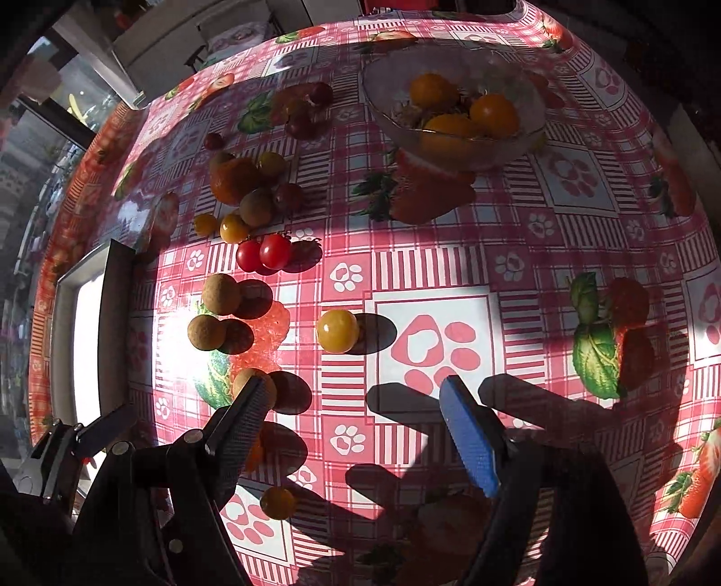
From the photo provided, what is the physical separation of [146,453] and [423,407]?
13.0 cm

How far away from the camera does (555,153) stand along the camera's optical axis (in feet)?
0.492

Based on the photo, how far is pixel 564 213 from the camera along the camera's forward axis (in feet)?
0.461

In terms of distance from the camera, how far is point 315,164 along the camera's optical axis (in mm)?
191

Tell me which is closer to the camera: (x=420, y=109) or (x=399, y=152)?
(x=420, y=109)

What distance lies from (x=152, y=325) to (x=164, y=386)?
0.056 metres

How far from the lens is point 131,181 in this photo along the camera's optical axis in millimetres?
274

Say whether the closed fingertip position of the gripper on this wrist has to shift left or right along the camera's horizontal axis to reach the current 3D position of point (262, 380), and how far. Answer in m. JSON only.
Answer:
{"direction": "left", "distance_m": 0.039}

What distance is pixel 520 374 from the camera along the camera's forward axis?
0.130 m

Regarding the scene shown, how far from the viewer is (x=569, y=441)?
112 mm

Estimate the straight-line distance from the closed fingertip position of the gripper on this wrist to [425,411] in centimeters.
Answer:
4.3

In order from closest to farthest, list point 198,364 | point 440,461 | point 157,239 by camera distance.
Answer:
point 440,461, point 198,364, point 157,239

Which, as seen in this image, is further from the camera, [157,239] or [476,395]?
[157,239]

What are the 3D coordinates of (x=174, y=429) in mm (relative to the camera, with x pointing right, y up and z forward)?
(-143, -96, 171)

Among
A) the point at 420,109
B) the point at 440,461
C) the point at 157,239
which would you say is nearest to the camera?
the point at 440,461

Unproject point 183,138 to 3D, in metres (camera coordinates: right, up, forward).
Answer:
(-0.216, 0.215, 0.253)

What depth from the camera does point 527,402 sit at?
0.411 feet

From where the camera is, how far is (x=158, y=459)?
61 mm

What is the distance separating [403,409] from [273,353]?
8.4cm

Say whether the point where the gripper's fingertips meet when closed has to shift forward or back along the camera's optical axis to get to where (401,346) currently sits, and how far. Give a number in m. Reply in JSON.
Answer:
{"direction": "forward", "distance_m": 0.020}

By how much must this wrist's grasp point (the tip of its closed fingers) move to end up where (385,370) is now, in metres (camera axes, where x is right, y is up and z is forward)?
(0.016, 0.003, 0.019)

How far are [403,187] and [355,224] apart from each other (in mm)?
42

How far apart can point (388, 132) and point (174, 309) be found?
0.684 feet

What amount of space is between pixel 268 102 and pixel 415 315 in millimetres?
271

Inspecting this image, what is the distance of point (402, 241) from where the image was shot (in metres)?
0.162

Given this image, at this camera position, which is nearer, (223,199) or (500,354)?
(500,354)

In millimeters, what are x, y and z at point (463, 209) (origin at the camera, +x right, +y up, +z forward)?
(69, 62, 157)
